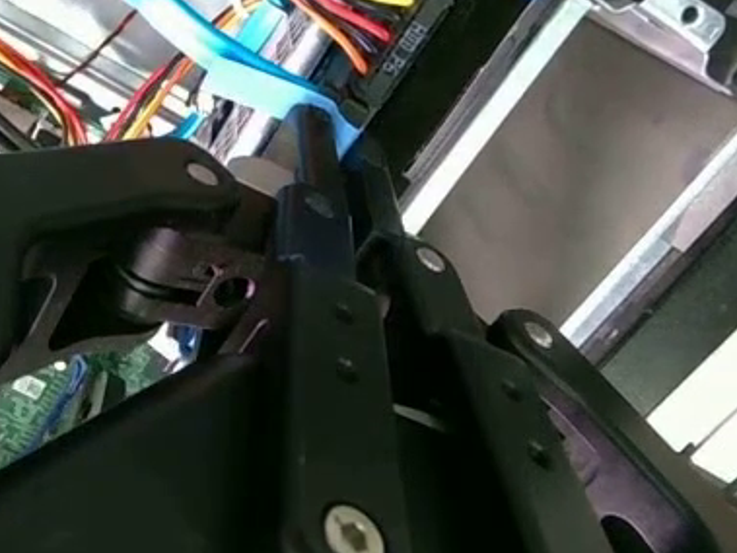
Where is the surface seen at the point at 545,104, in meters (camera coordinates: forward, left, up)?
(0.274, -0.061, 0.060)

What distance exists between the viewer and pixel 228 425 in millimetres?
81

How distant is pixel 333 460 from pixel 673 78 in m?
0.174

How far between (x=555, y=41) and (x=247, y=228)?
7.6 centimetres

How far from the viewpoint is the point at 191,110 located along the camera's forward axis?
0.239 m

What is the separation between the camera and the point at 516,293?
240mm

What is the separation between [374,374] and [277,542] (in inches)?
1.04

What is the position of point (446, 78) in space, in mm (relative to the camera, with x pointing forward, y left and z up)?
(155, -15, 40)

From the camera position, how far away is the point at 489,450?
0.087 m

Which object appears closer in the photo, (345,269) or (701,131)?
(345,269)

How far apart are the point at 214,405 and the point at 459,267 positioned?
0.669 feet

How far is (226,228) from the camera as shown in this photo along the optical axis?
0.112 m

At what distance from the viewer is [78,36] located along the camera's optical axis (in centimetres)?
28.4

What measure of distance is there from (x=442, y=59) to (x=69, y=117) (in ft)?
0.404

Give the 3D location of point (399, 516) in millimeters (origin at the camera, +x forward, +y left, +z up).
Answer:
(71, -3, -21)

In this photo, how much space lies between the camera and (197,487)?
0.072 meters

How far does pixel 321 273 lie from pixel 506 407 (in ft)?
0.090

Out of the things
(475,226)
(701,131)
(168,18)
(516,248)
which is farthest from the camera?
(475,226)

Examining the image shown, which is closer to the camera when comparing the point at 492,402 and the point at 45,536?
the point at 45,536

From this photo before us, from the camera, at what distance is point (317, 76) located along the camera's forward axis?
0.158 meters

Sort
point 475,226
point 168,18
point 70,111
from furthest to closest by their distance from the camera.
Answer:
point 475,226 > point 70,111 > point 168,18

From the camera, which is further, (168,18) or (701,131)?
(701,131)

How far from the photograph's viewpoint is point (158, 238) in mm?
102
